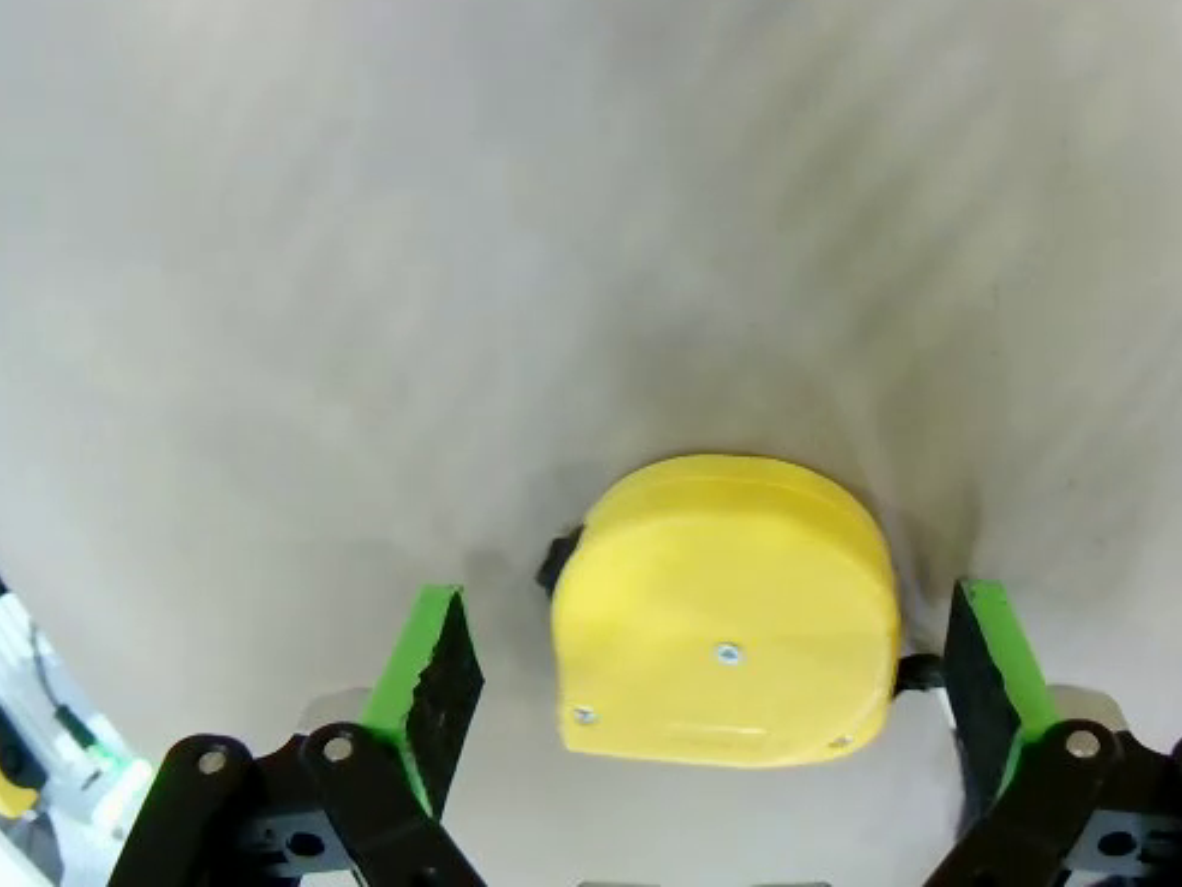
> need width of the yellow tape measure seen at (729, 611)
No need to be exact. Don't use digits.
Two inches.
